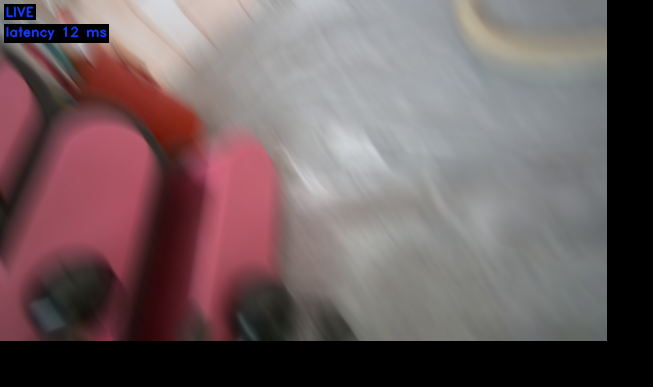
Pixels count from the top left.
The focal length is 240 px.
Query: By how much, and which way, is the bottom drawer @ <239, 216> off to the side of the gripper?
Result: 0.7 inches to the left.
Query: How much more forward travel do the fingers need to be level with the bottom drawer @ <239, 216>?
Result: 1.9 inches.
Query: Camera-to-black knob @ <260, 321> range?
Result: 4.0 inches.
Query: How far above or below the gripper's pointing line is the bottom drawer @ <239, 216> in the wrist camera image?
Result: 0.6 inches up.
